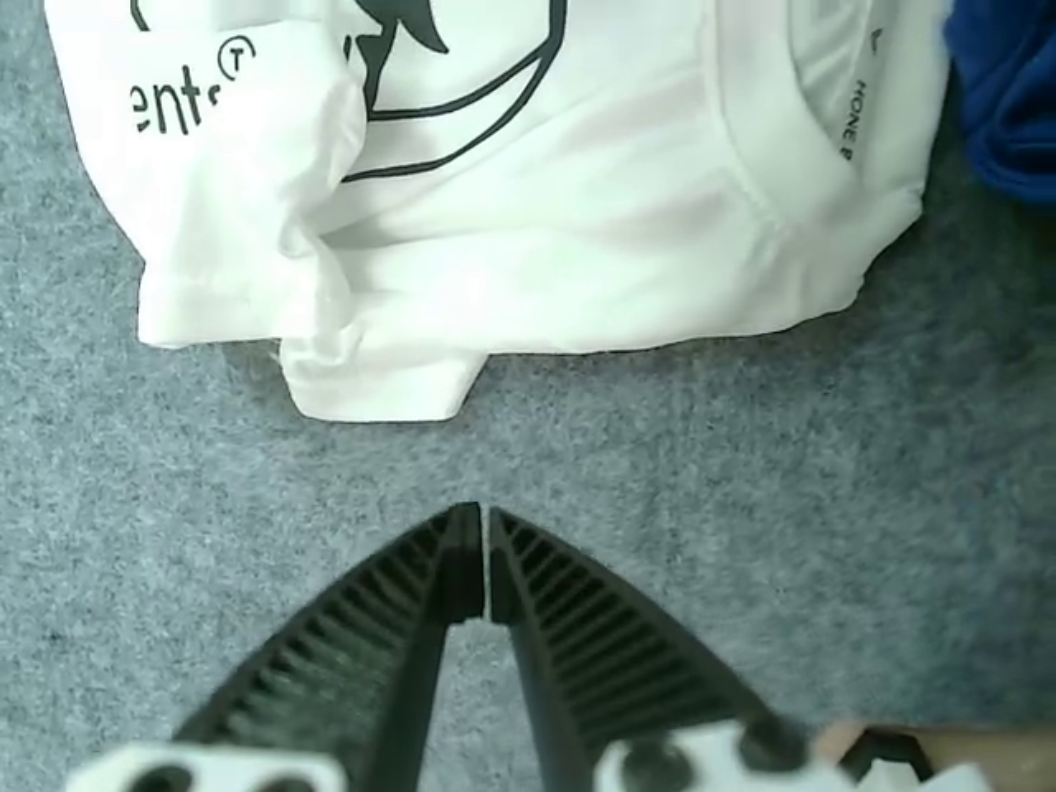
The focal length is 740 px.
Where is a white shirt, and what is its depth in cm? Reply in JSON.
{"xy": [545, 231], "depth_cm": 20.1}
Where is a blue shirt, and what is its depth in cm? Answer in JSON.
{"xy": [1007, 99], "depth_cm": 17.2}
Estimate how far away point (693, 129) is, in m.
0.186
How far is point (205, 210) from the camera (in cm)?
19.1
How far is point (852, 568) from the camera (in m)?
0.207
